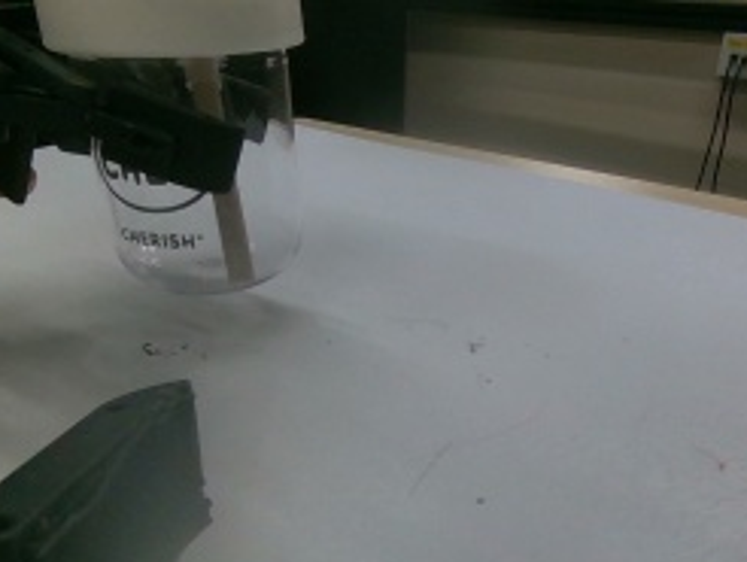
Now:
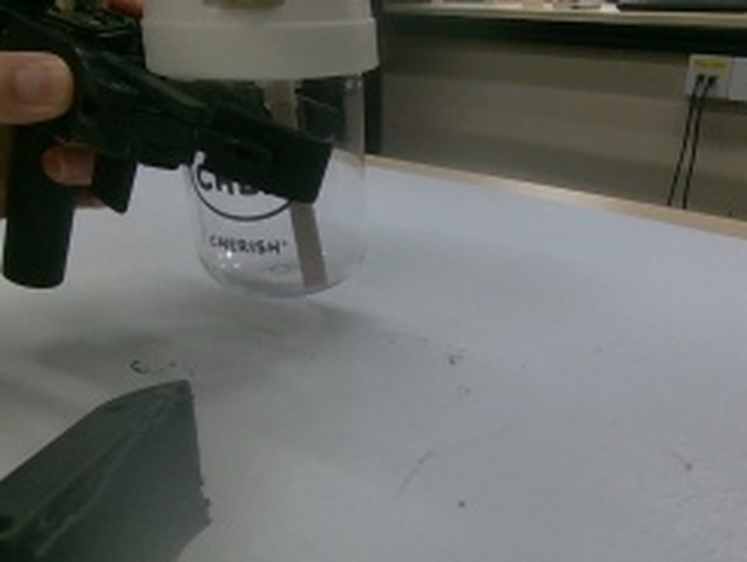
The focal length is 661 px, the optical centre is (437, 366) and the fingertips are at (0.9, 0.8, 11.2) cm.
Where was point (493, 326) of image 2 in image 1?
[514, 313]
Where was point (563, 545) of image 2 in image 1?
[586, 546]
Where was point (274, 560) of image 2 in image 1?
[281, 558]
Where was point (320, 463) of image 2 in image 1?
[330, 456]
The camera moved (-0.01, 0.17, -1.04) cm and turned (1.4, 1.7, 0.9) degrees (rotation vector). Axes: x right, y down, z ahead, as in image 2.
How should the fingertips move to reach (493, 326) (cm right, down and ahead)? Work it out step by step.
In image 1: (514, 313)
Lens distortion: small
Without the rotation = (514, 313) rotated by (-1.4, -1.7, -0.9) degrees = (493, 328)
Shift in y = 328 - 326 = 2 px, too small to triangulate
Depth by eye ≈ 30.4 cm
Right of the camera = (x - centre x) × depth / focal length = (493 - 437) × 30.4 / 661 = 2.6 cm
Down from the camera = (y - centre y) × depth / focal length = (326 - 366) × 30.4 / 661 = -1.8 cm
From the fingertips = (right, down, depth) - fingertips = (2.6, -1.8, 30.4) - (0.9, 0.8, 11.2) = (1.7, -2.6, 19.2) cm
Between the fingers? no
